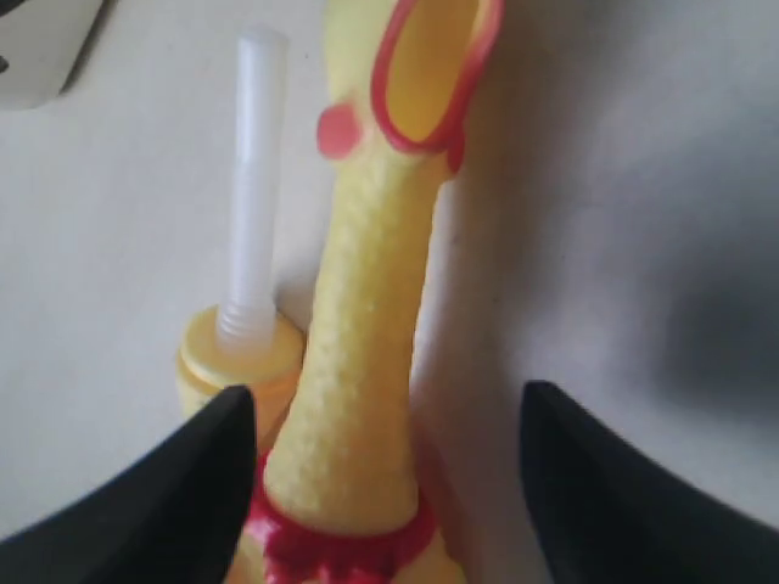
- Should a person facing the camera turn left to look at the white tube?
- No.
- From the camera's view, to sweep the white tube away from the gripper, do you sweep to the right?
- No.
